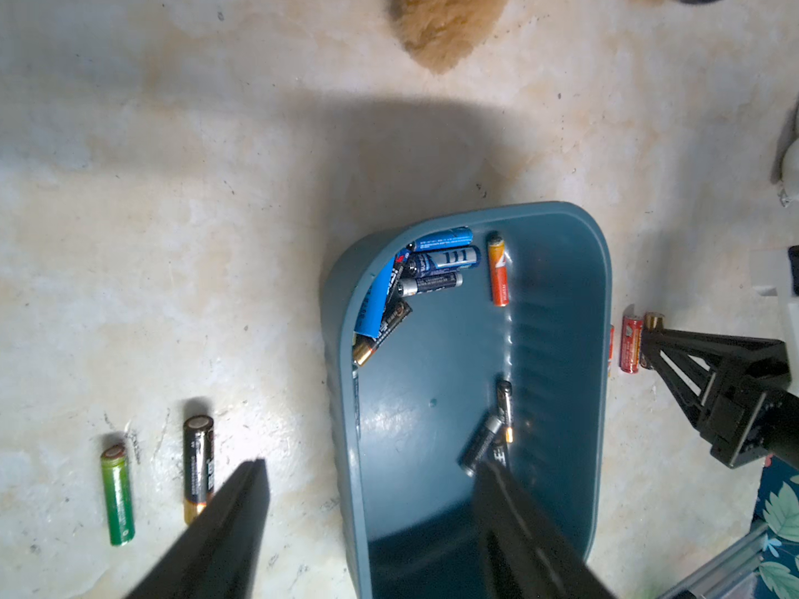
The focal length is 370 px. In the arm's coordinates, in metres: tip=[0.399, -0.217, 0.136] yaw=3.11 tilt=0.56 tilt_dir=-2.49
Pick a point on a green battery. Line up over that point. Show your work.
Green battery: pixel (117, 495)
Spot straight below the gripper: (283, 341)
Offset right in the image ≈ -0.078 m
Offset up in the image ≈ -0.057 m
Image right, in the arm's axes = (cos(yaw), sin(yaw)) = (cos(3.11), sin(3.11)) = (-1.000, 0.032)
Image up, in the arm's axes = (-sin(yaw), cos(yaw)) = (-0.032, -1.000)
Move = offset right * image right + offset up * image up = -0.078 * (-1.000, 0.032) + (-0.057) * (-0.032, -1.000) = (0.080, 0.055) m
Goal = tip + move = (0.399, -0.217) + (0.080, 0.055) = (0.479, -0.162) m
Length of the move = sqrt(0.080^2 + 0.055^2) = 0.097 m
Lined up before the move (within 0.02 m)? 0.097 >= 0.02, so no
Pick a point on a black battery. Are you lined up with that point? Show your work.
Black battery: pixel (198, 466)
Spot straight below the gripper: (283, 341)
Offset right in the image ≈ -0.044 m
Offset up in the image ≈ -0.049 m
Image right, in the arm's axes = (cos(yaw), sin(yaw)) = (cos(3.11), sin(3.11)) = (-1.000, 0.032)
Image up, in the arm's axes = (-sin(yaw), cos(yaw)) = (-0.032, -1.000)
Move = offset right * image right + offset up * image up = -0.044 * (-1.000, 0.032) + (-0.049) * (-0.032, -1.000) = (0.046, 0.048) m
Goal = tip + move = (0.399, -0.217) + (0.046, 0.048) = (0.445, -0.169) m
Length of the move = sqrt(0.046^2 + 0.048^2) = 0.066 m
Lined up (within 0.02 m)? 0.066 >= 0.02, so no
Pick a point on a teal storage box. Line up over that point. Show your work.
Teal storage box: pixel (438, 383)
Spot straight below the gripper: (283, 341)
Offset right in the image ≈ 0.098 m
Offset up in the image ≈ -0.041 m
Image right, in the arm's axes = (cos(yaw), sin(yaw)) = (cos(3.11), sin(3.11)) = (-1.000, 0.032)
Image up, in the arm's axes = (-sin(yaw), cos(yaw)) = (-0.032, -1.000)
Move = offset right * image right + offset up * image up = 0.098 * (-1.000, 0.032) + (-0.041) * (-0.032, -1.000) = (-0.097, 0.044) m
Goal = tip + move = (0.399, -0.217) + (-0.097, 0.044) = (0.302, -0.173) m
Length of the move = sqrt((-0.097)^2 + 0.044^2) = 0.107 m
Lined up before the move (within 0.02 m)? 0.107 >= 0.02, so no
